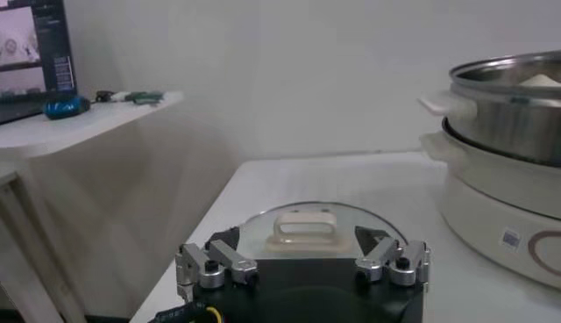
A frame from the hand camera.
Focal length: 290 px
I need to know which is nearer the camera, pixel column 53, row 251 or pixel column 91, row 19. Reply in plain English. Comparing pixel column 53, row 251 with pixel column 91, row 19, the nearer to the camera is pixel column 91, row 19.
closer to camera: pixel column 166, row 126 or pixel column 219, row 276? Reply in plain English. Checking pixel column 166, row 126 against pixel column 219, row 276, the one with less depth is pixel column 219, row 276.
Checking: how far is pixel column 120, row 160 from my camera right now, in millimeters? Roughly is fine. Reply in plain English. From the viewpoint of this photo, pixel column 120, row 160 is 872 mm away.
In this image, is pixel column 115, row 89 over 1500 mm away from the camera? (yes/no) no
